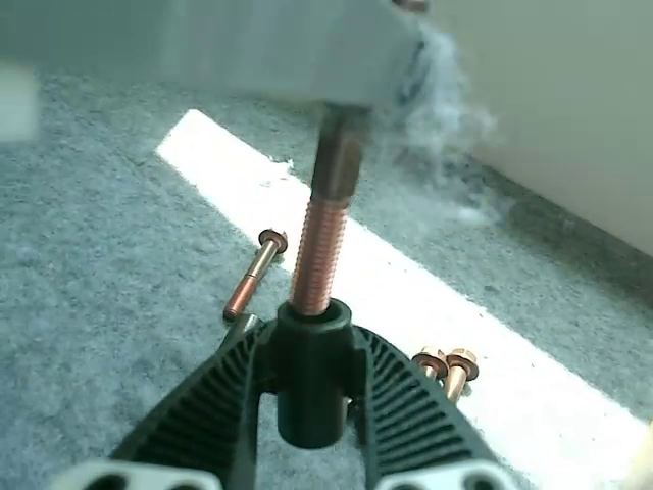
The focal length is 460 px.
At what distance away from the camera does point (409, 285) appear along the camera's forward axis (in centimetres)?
31.2

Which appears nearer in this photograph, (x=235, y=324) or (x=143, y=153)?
(x=235, y=324)

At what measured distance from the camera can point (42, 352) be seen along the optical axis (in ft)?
0.71

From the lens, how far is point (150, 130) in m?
0.39

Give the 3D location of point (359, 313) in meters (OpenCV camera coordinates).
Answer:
(0.013, 0.042, 0.281)

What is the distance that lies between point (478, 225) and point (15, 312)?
1.070 ft

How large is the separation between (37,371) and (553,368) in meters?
0.28

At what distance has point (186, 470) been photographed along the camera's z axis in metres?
0.08

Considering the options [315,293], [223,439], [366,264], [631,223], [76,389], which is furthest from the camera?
[631,223]

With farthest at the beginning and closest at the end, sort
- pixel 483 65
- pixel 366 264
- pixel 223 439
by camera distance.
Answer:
pixel 483 65, pixel 366 264, pixel 223 439

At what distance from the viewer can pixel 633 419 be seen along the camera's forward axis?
0.872 ft

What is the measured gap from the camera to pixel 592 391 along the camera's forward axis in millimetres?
275

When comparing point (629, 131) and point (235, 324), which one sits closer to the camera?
point (235, 324)

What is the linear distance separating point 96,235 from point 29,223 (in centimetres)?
4.0

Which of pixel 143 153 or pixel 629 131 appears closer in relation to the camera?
pixel 143 153

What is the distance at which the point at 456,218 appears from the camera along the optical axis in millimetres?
390

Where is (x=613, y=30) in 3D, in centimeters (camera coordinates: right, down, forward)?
(22.0, -17.2, 36.7)

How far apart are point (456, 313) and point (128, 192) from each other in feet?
0.78

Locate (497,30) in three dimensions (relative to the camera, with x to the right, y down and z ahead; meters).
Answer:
(0.147, -0.198, 0.425)

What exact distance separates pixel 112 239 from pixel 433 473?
0.26m

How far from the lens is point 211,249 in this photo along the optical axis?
0.969 feet

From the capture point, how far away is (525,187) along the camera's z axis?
0.46 m

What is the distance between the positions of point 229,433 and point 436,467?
0.123 feet
